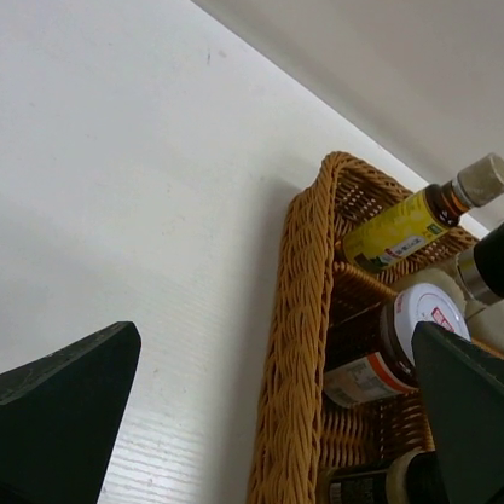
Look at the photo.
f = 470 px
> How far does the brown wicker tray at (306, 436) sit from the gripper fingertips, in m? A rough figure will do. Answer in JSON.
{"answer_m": 0.12}
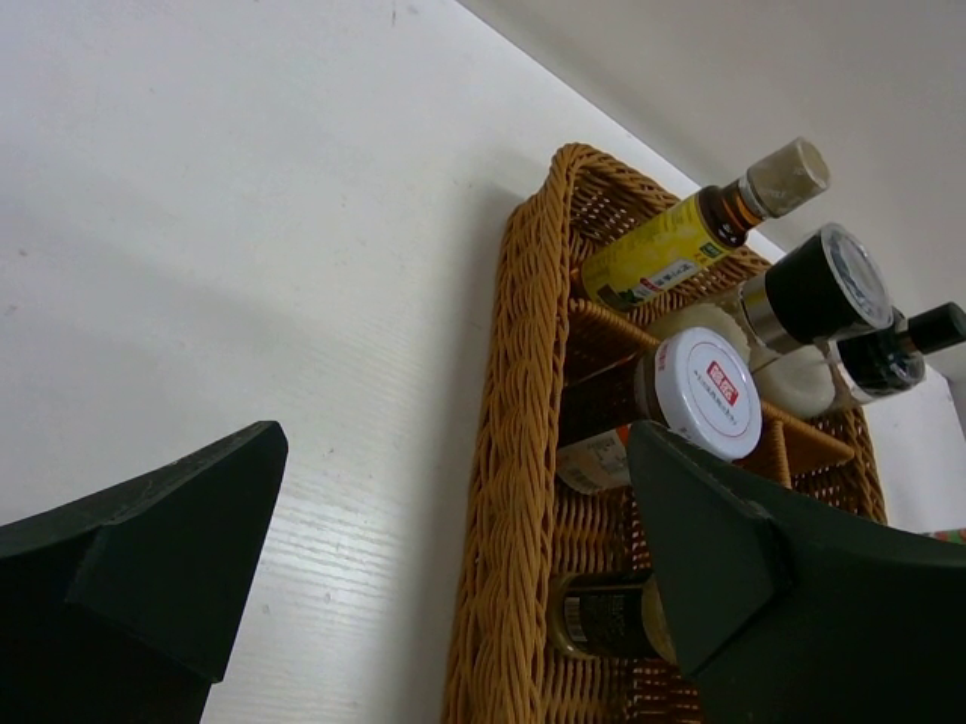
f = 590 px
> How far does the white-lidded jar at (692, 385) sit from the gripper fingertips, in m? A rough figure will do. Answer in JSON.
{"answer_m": 0.14}
